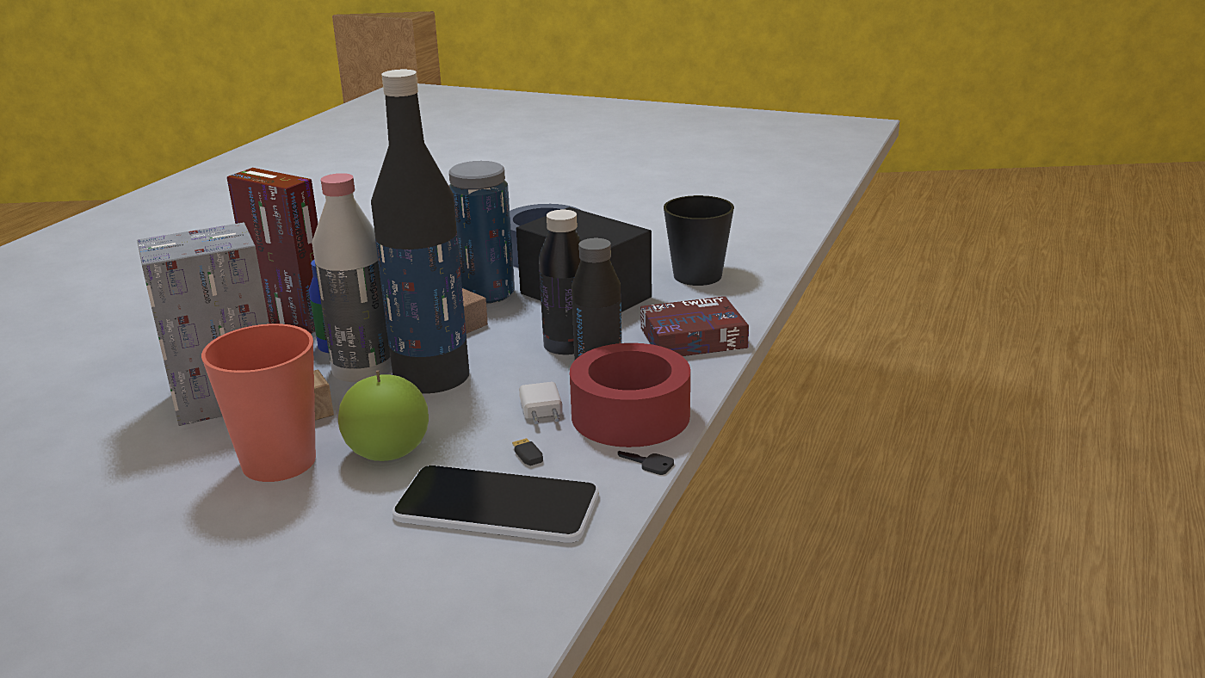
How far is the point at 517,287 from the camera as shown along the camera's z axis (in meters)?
1.28

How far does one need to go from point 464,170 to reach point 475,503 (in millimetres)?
452

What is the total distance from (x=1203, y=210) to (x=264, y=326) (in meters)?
3.38

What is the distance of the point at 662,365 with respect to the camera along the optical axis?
1013 millimetres

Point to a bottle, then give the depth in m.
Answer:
(417, 250), 0.993 m

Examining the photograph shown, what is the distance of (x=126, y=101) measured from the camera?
12.149ft

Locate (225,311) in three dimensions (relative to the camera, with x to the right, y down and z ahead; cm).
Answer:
(-34.2, -2.5, 98.8)

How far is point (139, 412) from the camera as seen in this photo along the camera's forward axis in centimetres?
103.9

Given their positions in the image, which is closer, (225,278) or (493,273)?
(225,278)

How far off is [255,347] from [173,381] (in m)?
0.11

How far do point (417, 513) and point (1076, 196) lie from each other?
10.852ft

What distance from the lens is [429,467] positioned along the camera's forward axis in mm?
925

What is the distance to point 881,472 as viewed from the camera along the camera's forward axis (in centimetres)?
218.5

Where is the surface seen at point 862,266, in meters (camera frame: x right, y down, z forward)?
(0.749, -0.209, 3.139)

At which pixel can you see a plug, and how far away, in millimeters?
(528, 452), 943 millimeters

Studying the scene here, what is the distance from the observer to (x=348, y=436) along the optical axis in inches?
36.33

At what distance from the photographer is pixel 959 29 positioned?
12.109 feet

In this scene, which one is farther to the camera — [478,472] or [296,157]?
[296,157]

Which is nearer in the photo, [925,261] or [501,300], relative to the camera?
[501,300]
